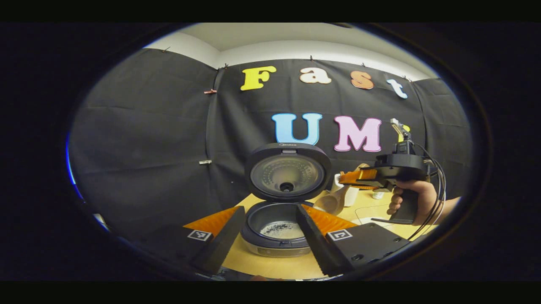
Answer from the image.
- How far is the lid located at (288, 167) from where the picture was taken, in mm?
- about 373 millimetres
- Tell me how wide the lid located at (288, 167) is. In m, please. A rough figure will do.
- about 0.24 metres
